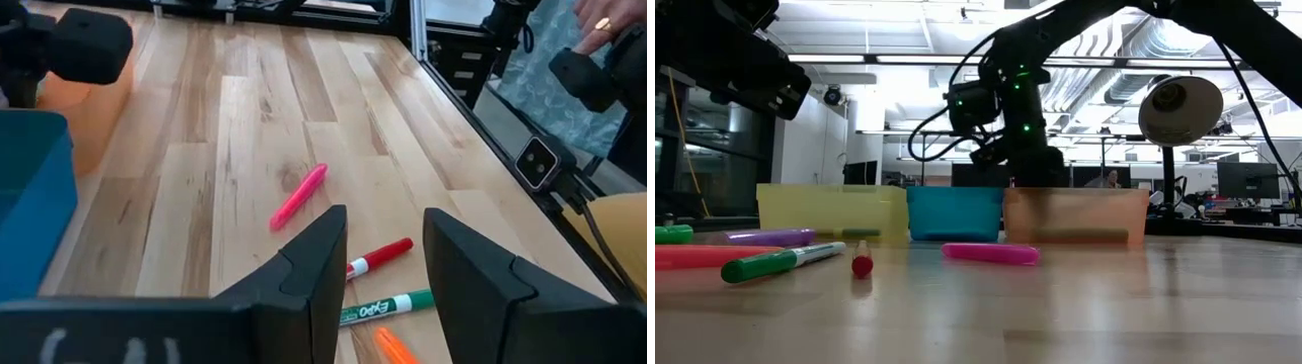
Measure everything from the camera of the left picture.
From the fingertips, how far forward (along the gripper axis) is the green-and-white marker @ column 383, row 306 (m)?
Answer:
0.10 meters forward.
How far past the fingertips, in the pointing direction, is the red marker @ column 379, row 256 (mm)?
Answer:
144 millimeters ahead.
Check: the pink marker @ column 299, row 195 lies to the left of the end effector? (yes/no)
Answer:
yes
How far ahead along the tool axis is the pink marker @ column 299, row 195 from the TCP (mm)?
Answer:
About 193 millimeters along the axis.
